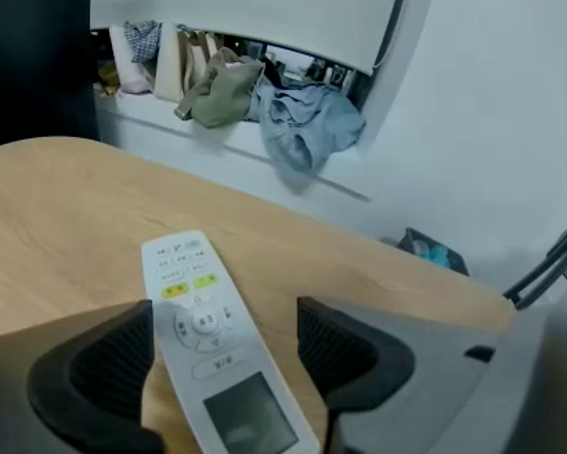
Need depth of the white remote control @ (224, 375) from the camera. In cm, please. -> 9.5 centimeters
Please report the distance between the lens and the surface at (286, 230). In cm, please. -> 20.8 centimeters
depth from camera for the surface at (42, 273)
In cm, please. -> 8.5 centimeters
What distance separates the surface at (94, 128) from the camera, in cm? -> 45.4 centimeters
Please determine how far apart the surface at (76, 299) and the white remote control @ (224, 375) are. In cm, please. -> 10.6 centimeters
